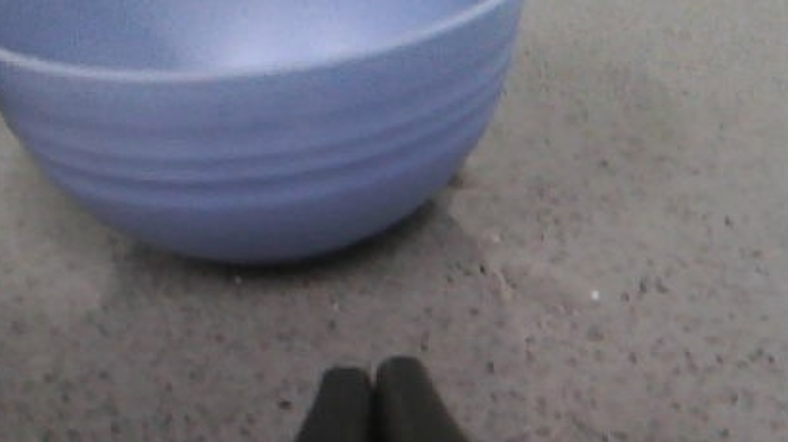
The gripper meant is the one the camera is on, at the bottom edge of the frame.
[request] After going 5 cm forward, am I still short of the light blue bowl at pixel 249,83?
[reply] yes
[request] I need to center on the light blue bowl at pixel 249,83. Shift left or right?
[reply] Looks like left.
